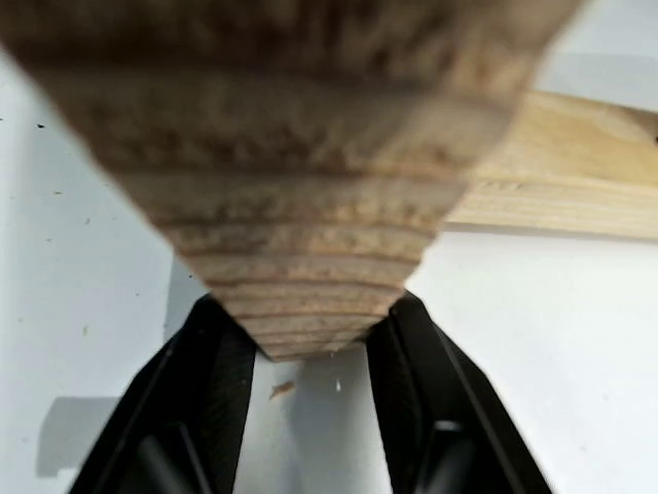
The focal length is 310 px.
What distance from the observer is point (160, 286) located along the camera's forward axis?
94 millimetres

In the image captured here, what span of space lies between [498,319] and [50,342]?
0.133m

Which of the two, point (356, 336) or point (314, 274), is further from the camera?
point (356, 336)

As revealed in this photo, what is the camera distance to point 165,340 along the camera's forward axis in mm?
86

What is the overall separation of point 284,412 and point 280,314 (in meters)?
0.037

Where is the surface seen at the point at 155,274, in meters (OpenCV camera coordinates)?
(-0.051, 0.003, 0.095)

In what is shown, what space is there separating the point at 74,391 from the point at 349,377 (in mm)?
73

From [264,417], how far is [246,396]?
1.3 cm

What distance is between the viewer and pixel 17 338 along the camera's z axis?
0.085 meters

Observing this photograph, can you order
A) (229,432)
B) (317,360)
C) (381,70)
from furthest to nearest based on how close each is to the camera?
(317,360)
(229,432)
(381,70)

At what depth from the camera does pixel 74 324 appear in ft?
0.290

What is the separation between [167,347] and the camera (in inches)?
2.55

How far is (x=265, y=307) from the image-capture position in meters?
0.062

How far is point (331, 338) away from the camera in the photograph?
0.079m

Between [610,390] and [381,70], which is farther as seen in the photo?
[610,390]

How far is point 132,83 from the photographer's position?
35mm

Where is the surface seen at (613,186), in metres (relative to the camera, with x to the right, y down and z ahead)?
(0.087, -0.023, 0.093)
